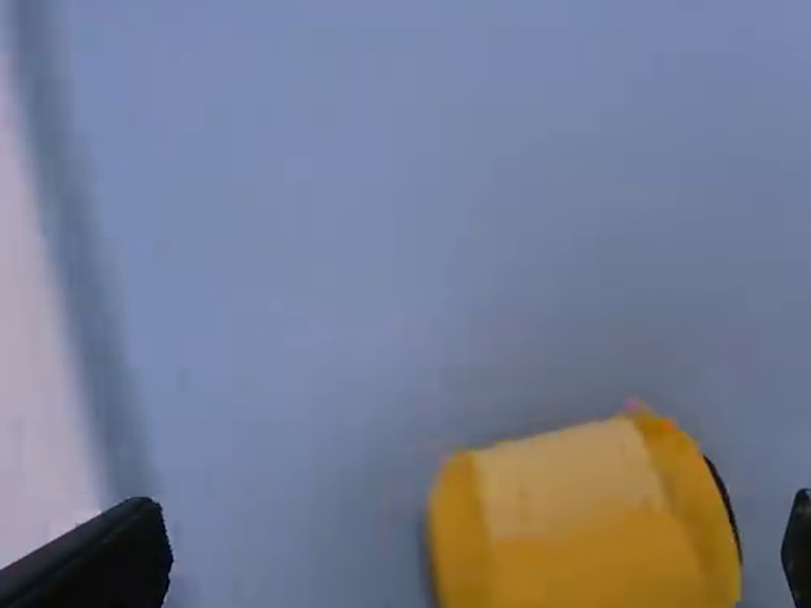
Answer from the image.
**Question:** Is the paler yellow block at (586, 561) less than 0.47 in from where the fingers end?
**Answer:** No

